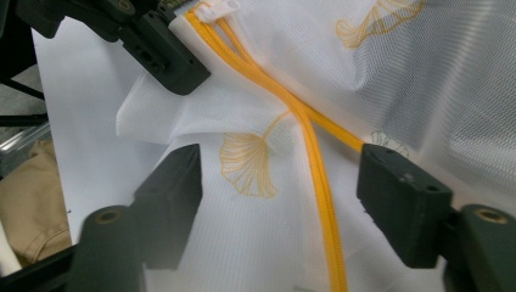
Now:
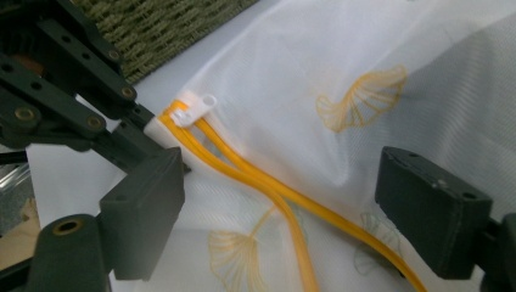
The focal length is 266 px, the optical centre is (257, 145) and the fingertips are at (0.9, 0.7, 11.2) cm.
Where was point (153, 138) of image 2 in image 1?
[177, 35]
